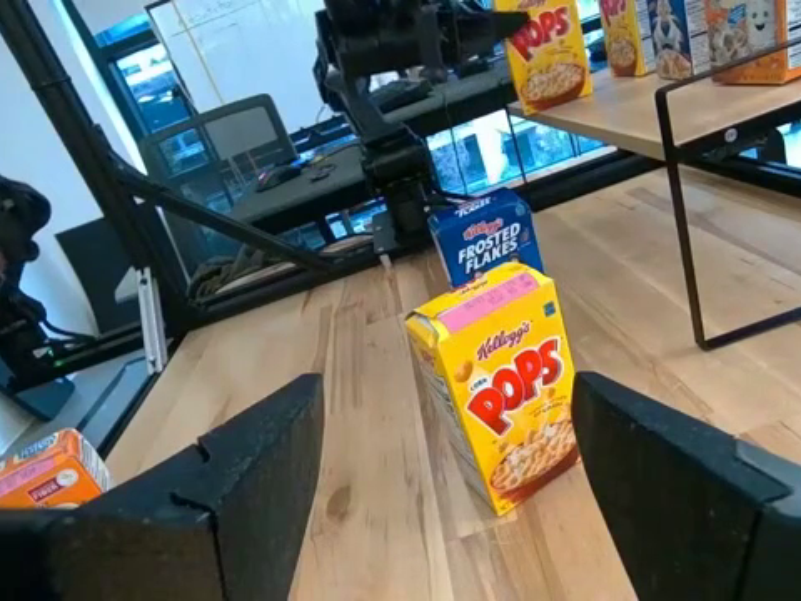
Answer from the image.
**Between the orange box at column 54, row 474 and the yellow cereal box at column 491, row 353, which sits farther from the robot's fingertips?**
The orange box.

**Is the blue cereal box at column 481, row 231 farther from the camera or closer to it than the orange box at column 54, row 474?**
Farther.

**What lateral direction in this image must the blue cereal box at column 481, row 231 travel to become aligned with the gripper?**
Left.

**relative to the blue cereal box at column 481, row 231, is the yellow cereal box at column 491, row 353 down or up in the photo**
Down.

